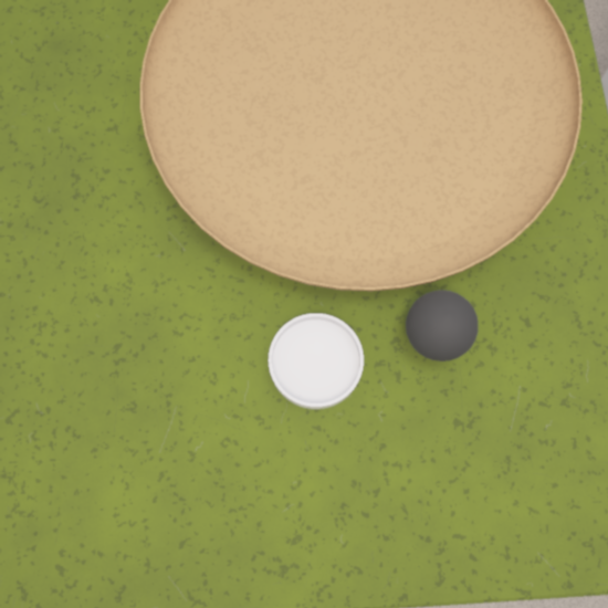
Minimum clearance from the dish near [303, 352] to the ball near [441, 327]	27 mm
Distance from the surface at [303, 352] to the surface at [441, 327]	82 mm
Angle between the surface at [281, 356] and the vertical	90 deg
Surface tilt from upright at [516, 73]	90 deg
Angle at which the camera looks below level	73 deg
